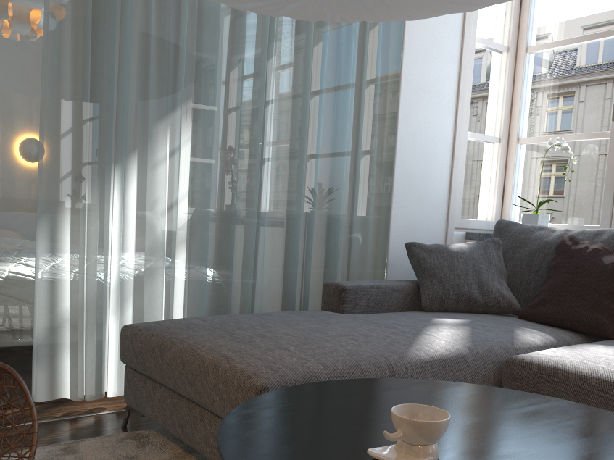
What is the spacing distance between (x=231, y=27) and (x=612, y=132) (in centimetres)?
209

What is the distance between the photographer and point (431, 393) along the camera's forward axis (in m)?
1.35

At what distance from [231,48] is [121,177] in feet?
2.47

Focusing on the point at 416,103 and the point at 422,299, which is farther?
the point at 416,103

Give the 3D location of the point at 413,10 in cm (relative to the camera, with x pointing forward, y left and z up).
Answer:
(196, -31, 64)

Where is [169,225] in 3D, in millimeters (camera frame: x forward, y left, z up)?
(2676, 571, 17)

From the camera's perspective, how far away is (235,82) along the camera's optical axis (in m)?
2.84

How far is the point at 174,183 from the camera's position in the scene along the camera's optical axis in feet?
8.80

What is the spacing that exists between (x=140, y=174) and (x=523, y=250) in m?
1.82

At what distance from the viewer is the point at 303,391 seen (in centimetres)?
131

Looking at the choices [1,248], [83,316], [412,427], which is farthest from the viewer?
[83,316]

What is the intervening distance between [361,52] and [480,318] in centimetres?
143

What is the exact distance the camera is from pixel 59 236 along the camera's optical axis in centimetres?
240

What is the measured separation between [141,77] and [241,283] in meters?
0.96

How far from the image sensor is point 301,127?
10.1 ft

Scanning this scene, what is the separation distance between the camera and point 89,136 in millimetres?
2461

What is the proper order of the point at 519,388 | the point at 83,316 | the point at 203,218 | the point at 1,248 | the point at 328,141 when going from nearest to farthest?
the point at 519,388 < the point at 1,248 < the point at 83,316 < the point at 203,218 < the point at 328,141

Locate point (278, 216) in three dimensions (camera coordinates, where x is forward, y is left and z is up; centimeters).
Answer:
(301, 14, 6)

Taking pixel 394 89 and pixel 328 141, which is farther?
pixel 394 89

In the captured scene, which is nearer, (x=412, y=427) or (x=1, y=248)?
(x=412, y=427)

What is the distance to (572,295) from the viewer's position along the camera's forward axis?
8.80 feet

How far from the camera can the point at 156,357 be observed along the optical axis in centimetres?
208

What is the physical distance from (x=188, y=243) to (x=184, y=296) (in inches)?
9.0
